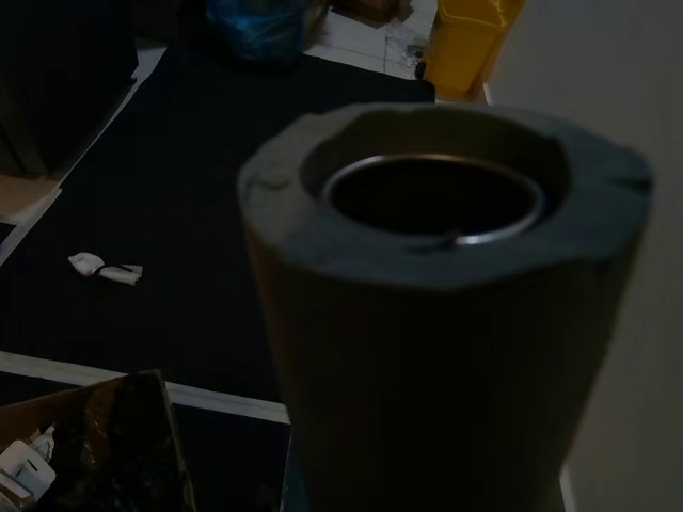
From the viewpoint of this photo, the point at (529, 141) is 9 cm away.
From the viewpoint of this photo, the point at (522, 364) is 7 cm away.
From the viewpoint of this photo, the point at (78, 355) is 76 cm away.
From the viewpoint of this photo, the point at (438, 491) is 9 cm away.
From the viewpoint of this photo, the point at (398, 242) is 7 cm away.
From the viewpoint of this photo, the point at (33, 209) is 93 cm away.
